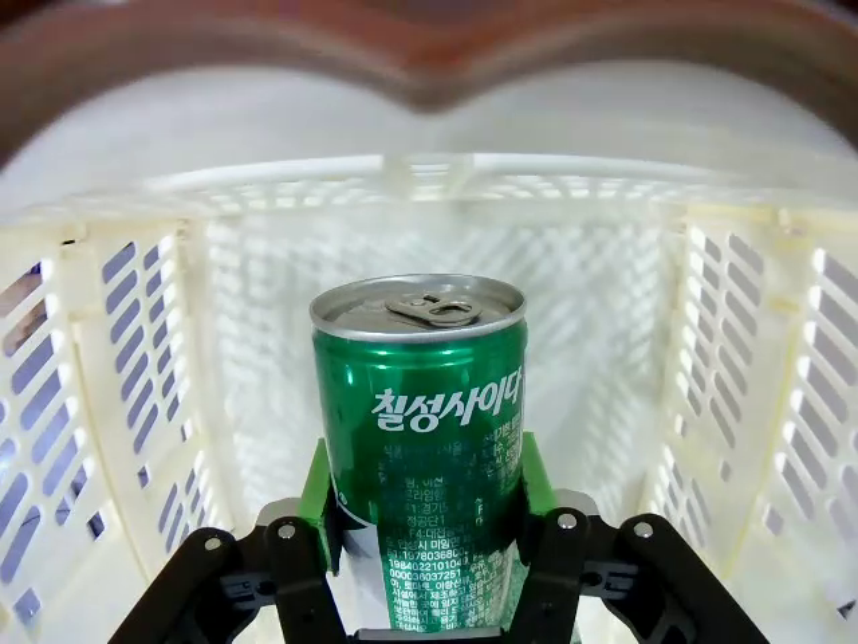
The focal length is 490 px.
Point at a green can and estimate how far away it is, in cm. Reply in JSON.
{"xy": [421, 352], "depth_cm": 9.7}
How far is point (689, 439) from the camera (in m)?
0.20
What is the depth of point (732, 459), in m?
0.16
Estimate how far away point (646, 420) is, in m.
0.23
